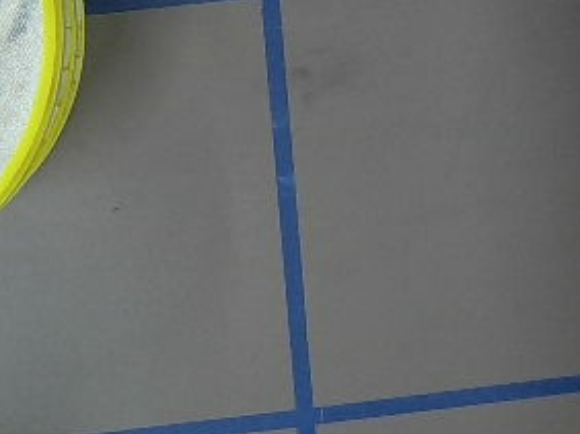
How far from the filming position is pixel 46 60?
0.362 metres

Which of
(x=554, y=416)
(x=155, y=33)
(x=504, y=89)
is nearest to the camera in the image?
(x=155, y=33)

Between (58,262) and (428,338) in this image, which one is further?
(428,338)

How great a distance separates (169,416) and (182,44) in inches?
8.11

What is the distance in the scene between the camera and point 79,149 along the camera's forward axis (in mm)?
495

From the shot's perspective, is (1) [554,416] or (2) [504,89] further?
(1) [554,416]

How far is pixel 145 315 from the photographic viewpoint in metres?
0.521

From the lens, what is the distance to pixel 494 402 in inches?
22.05

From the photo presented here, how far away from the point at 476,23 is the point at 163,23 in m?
0.166

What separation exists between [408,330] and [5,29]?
0.279 metres

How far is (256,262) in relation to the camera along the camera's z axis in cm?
52.3

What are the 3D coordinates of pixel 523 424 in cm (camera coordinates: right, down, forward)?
(13.1, 11.6, 56.6)

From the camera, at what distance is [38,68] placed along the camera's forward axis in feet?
1.301

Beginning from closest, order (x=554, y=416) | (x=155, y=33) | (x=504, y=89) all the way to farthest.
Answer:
(x=155, y=33) → (x=504, y=89) → (x=554, y=416)

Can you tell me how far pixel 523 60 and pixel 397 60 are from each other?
0.224ft

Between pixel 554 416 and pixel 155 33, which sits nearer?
pixel 155 33

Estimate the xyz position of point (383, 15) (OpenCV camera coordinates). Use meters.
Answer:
(0.050, -0.107, 0.501)

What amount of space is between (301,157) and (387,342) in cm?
11.6

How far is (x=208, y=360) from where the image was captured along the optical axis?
20.93 inches

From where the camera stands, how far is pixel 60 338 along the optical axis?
0.517 metres

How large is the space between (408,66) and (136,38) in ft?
0.477

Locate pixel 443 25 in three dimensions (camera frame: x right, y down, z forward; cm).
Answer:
(8.1, -10.2, 50.7)

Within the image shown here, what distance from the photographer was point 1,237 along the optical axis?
50.0 cm
